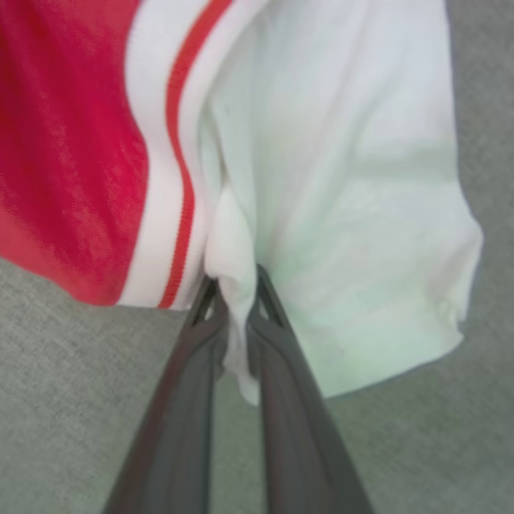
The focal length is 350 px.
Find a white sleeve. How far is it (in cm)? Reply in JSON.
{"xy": [345, 186], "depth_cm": 9.4}
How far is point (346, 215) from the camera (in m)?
0.10
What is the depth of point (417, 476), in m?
0.11
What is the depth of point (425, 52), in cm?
9.0
